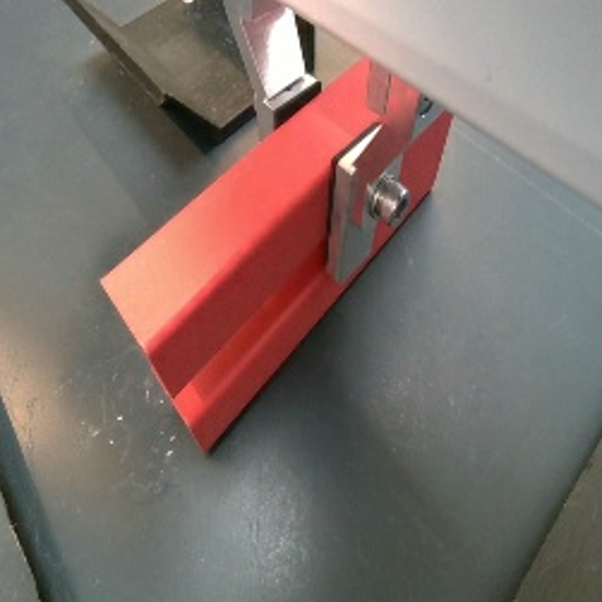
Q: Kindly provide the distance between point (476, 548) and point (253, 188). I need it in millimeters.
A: 119 millimetres
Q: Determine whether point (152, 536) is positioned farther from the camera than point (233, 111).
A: No
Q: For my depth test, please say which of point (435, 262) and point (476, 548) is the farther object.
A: Point (435, 262)
